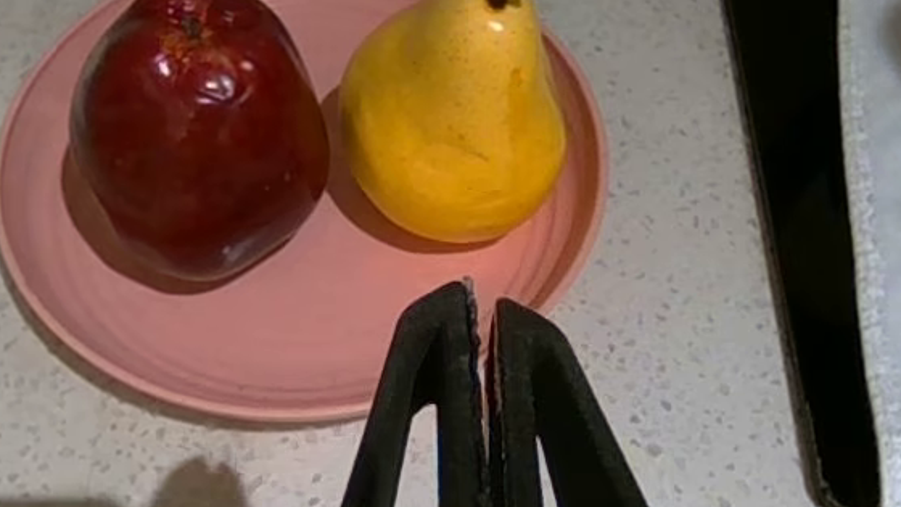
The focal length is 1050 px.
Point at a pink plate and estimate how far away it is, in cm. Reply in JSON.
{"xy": [287, 343], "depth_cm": 31.6}
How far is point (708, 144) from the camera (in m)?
0.371
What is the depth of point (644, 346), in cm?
32.9
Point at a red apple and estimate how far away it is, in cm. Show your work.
Location: (195, 123)
Edge pixels: (125, 12), (271, 252)
Size in the image = sqrt((271 - 125)^2 + (252 - 12)^2) = 281 px
Physical size ≈ 7.4 cm
Depth = focal length * physical size / size in the image = 1050 * 7.4 / 281 = 27.7 cm
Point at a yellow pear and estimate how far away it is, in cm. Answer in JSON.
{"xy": [456, 107], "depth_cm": 28.4}
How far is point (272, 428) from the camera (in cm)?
30.8
